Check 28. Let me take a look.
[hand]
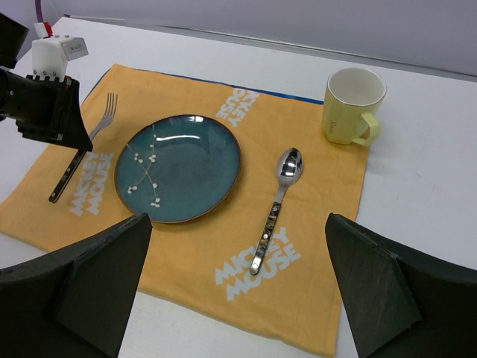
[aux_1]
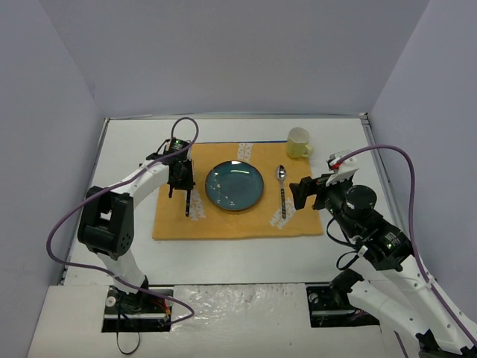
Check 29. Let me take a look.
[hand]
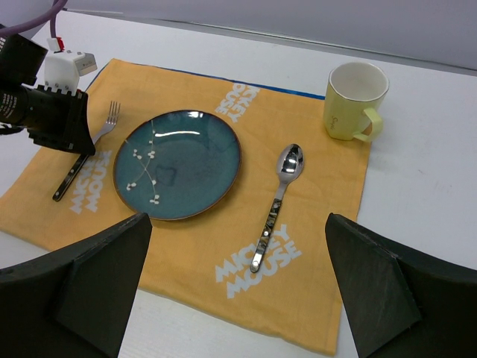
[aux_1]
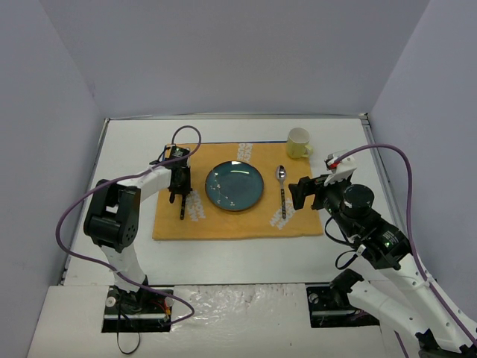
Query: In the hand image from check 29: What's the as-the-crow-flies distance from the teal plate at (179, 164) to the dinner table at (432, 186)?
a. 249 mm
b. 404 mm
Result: b
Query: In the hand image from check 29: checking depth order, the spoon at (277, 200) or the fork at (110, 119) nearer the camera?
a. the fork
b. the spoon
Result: b
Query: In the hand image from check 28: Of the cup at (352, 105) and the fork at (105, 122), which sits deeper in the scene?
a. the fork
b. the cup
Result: a
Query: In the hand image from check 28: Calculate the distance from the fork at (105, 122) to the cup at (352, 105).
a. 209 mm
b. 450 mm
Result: b
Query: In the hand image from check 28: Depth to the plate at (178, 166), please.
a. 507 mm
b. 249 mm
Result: a
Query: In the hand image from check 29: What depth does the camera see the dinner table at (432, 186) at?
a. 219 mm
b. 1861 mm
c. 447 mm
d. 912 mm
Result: c
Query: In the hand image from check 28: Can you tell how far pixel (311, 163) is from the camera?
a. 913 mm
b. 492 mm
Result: b
